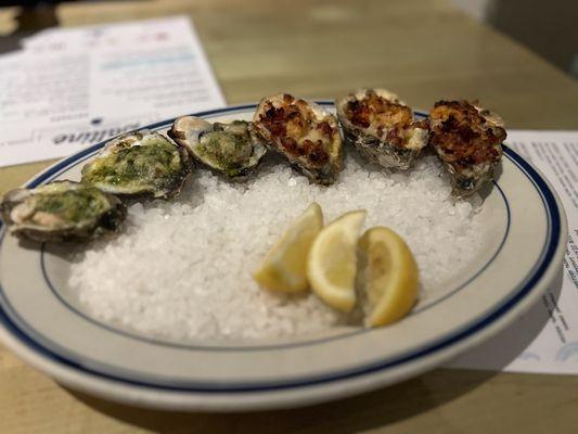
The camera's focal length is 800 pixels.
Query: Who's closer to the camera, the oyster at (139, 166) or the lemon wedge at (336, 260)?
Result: The lemon wedge
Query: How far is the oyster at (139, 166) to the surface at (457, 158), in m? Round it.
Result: 0.22 meters
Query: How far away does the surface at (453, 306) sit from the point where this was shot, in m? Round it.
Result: 0.45 meters
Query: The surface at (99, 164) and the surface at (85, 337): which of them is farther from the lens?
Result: The surface at (99, 164)
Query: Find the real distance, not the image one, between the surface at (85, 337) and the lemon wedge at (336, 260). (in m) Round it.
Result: 0.15 meters
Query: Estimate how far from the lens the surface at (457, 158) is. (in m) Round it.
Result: 0.55 meters
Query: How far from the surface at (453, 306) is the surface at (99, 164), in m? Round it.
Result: 0.26 meters
